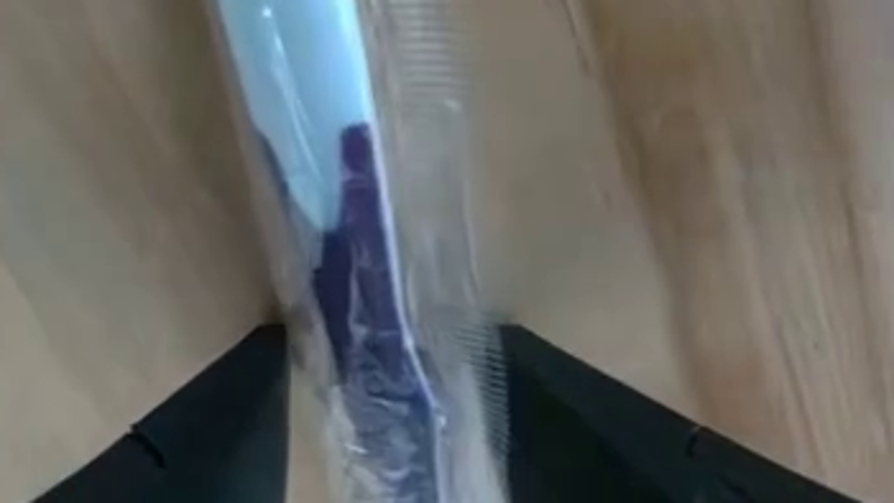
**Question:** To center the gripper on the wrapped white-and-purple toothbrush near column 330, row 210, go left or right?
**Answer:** Left.

